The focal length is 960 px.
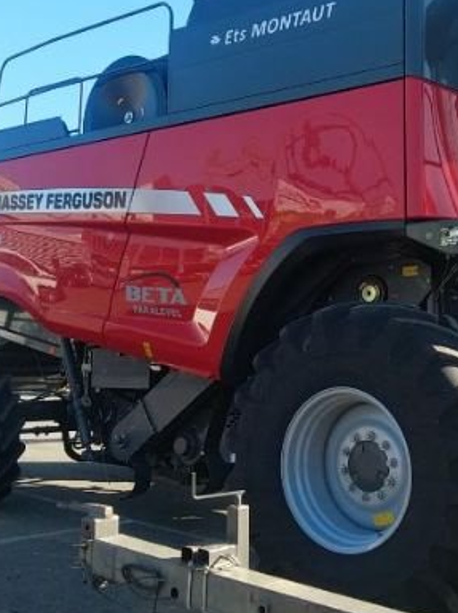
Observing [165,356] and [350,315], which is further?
[165,356]

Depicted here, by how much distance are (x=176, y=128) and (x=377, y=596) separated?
309 cm

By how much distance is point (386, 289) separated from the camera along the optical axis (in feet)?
17.0

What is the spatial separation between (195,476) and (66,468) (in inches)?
171

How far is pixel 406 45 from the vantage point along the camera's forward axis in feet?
15.4

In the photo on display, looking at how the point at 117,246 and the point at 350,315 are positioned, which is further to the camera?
the point at 117,246

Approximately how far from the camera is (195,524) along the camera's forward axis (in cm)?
718

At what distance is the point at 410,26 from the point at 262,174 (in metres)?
1.20

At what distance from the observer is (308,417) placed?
4815 millimetres

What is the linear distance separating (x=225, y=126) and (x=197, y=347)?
1314 millimetres

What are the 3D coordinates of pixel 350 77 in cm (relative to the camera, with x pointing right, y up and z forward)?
(63, 120, 494)

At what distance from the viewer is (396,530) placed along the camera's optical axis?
14.2 feet

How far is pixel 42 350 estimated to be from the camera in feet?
25.2

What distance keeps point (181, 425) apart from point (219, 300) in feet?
3.71

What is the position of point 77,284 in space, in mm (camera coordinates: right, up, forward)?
(-1053, 158, 6865)

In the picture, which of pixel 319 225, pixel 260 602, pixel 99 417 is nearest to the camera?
pixel 260 602

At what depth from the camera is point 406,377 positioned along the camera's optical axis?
424 cm

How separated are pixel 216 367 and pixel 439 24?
2314 millimetres

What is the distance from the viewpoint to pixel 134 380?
6.73m

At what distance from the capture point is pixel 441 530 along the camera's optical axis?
13.5 ft

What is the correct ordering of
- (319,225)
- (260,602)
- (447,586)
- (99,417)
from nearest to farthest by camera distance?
1. (260,602)
2. (447,586)
3. (319,225)
4. (99,417)

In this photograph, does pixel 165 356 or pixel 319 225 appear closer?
pixel 319 225

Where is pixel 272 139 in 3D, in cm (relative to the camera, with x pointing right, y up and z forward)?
(24, 93, 535)
